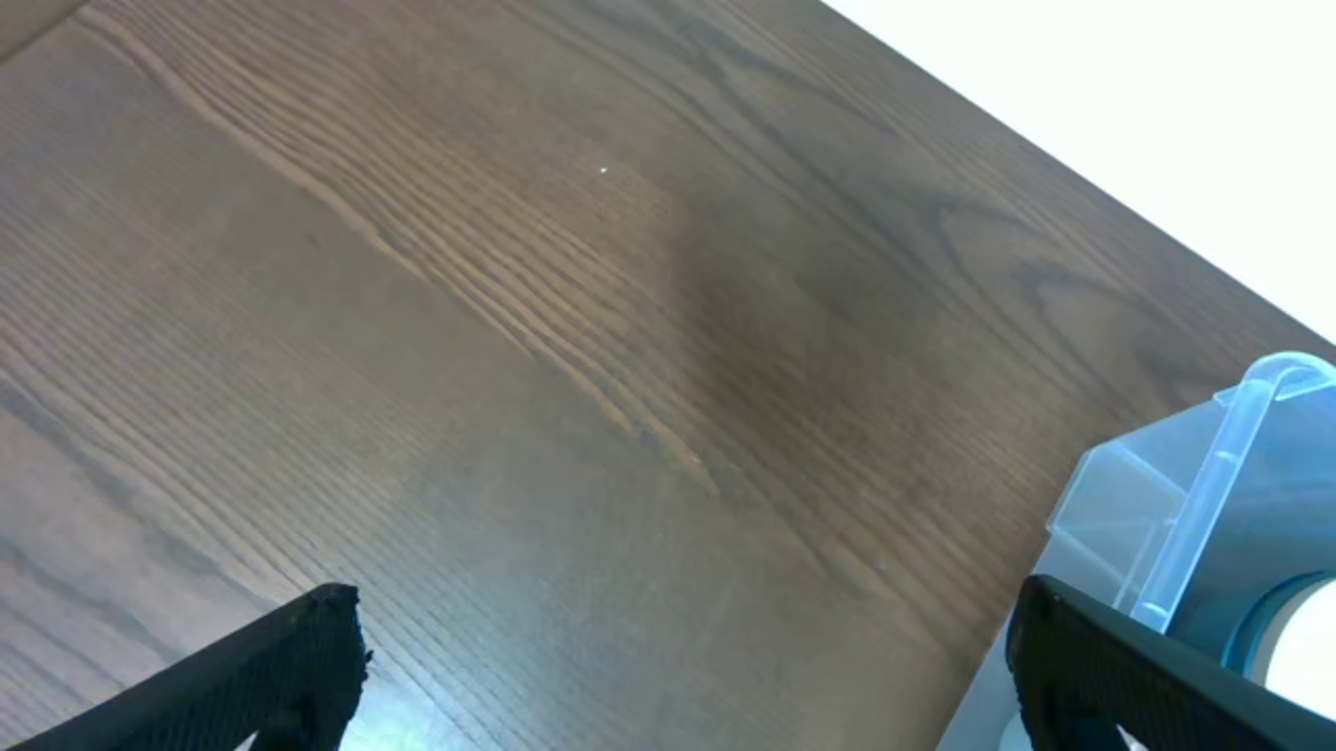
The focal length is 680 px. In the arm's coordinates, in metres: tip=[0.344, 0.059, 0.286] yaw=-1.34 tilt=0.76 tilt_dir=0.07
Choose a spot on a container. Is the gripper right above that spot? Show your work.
Container: at (1195, 518)
Spot straight below the gripper: (589, 589)
Error right in the image ≈ 0.252 m
Error up in the image ≈ 0.031 m
Image right, in the arm's axes = (cos(yaw), sin(yaw)) = (cos(-1.34), sin(-1.34)) = (0.229, -0.973)
Image up, in the arm's axes = (-sin(yaw), cos(yaw)) = (0.973, 0.229)
Move = error right · image right + error up · image up = 0.252 · (0.229, -0.973) + 0.031 · (0.973, 0.229) = (0.088, -0.238) m
New position = tip + move = (0.344, 0.059) + (0.088, -0.238) = (0.432, -0.179) m
Length of the move = √(0.088² + (-0.238)²) = 0.254 m
Lined up (within 0.02 m)? 0.254 ≥ 0.02, so no
